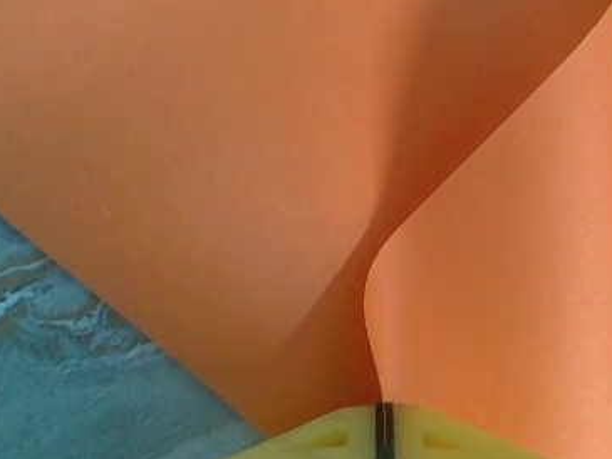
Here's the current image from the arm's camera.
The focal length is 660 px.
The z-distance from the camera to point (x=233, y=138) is 9 cm.
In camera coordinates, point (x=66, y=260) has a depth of 9 cm.
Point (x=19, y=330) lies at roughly 9 cm from the camera.
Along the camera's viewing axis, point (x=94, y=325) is 9 cm out.
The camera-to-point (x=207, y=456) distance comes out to 9 cm.
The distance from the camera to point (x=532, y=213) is 10 cm.
